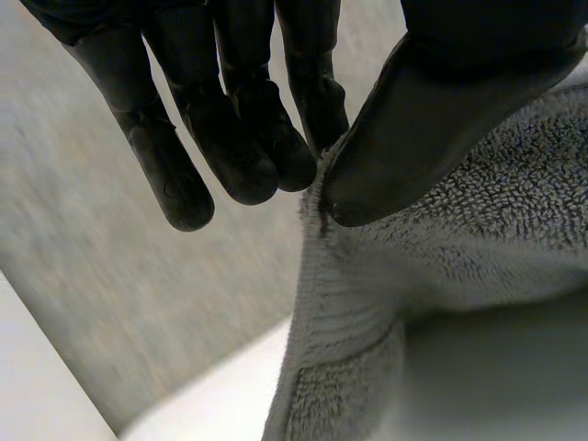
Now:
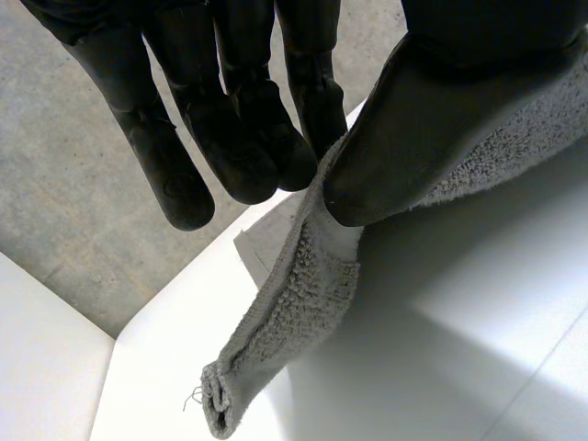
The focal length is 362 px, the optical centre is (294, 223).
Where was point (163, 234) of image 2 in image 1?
[193, 334]
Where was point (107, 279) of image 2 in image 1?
[128, 370]
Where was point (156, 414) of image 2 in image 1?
out of view
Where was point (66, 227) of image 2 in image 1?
[103, 309]
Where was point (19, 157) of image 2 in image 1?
[82, 237]
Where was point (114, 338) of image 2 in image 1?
[116, 434]
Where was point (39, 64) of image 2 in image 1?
[123, 159]
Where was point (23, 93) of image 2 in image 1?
[102, 181]
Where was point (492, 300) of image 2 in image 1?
out of view
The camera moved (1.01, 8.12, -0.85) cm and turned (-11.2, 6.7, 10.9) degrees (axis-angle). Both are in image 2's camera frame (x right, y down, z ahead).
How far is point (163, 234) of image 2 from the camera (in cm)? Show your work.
In image 1: (193, 334)
Lens distortion: small
Without the rotation = (193, 334) rotated by (11.2, -6.7, -10.9) degrees = (168, 284)
Disparity in y = 284 - 234 = 50 px
Pixels from centre = 284 - 223 = 61 px
Depth = (focal length * move down - pixels from centre * move ahead) / disparity = (362 * 8.12 - 61 * (-0.85)) / 50 = (2939.44 - (-51.85)) / 50 = 2991.29 / 50 = 59.8 cm
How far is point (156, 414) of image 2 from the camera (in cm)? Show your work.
In image 1: out of view, so can't triangulate
Depth ~ 32.9 cm
